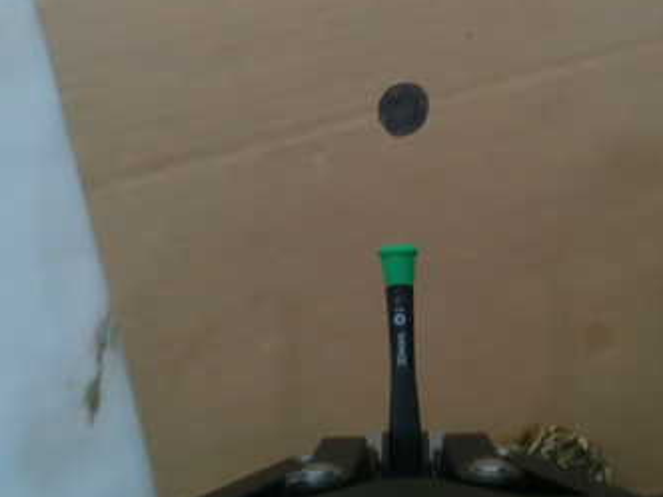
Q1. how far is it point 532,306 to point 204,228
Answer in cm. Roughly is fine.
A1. about 14 centimeters

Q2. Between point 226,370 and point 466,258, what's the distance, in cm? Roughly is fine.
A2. about 11 centimeters

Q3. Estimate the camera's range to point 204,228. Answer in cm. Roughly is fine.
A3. about 37 centimeters

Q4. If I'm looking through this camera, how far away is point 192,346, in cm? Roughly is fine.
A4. about 37 centimeters

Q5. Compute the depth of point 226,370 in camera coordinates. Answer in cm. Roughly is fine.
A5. about 37 centimeters

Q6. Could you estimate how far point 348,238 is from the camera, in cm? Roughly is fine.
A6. about 37 centimeters

